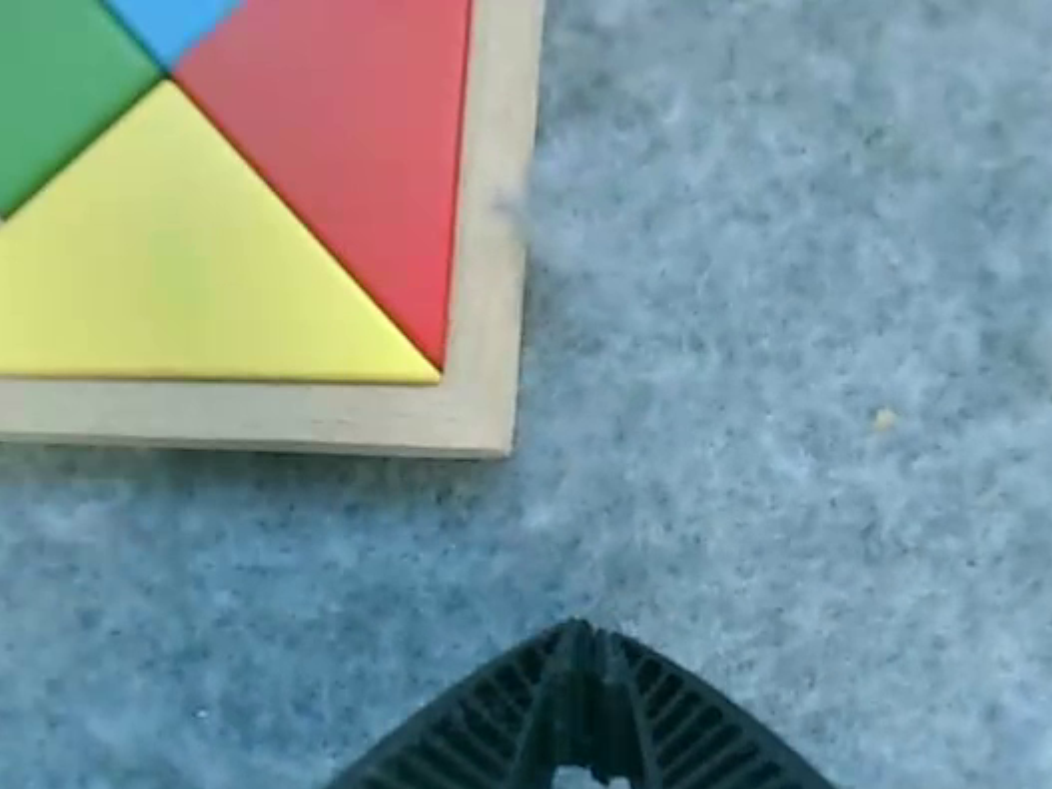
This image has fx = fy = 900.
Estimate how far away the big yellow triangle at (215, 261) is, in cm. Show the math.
Real size ≈ 3.9 cm
Edges: (214, 378), (218, 135)
Size in the image = √((218 - 214)² + (378 - 135)²) = 243 px
Depth = focal length · real size / size in the image = 900 · 3.9 / 243 = 14.4 cm
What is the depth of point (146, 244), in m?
0.141
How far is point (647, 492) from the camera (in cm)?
14.0
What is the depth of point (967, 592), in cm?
13.5
